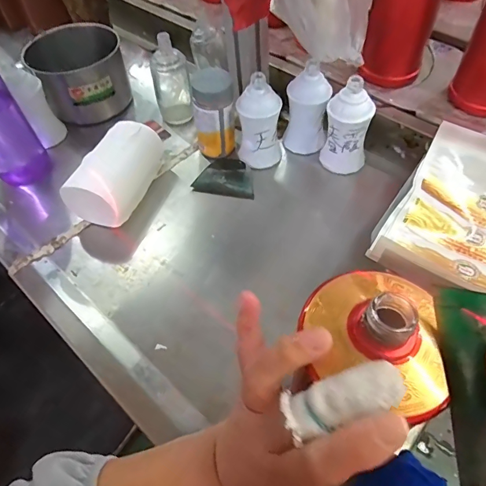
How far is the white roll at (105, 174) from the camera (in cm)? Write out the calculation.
Edge pixels: (152, 129), (83, 219)
Physical size ≈ 14.6 cm
Size in the image = √((152 - 83)² + (219 - 129)²) = 113 px
Focal length ≈ 390 px
Depth = focal length · physical size / size in the image = 390 · 14.6 / 113 = 50.4 cm
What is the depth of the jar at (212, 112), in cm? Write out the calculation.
Edge pixels: (210, 66), (218, 158)
Physical size ≈ 12.1 cm
Size in the image = √((218 - 210)² + (158 - 66)²) = 92 px
Depth = focal length · physical size / size in the image = 390 · 12.1 / 92 = 51.3 cm
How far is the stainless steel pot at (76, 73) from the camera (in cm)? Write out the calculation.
Edge pixels: (22, 63), (124, 63)
Physical size ≈ 15.6 cm
Size in the image = 124 - 22 = 102 px
Depth = focal length · physical size / size in the image = 390 · 15.6 / 102 = 59.6 cm
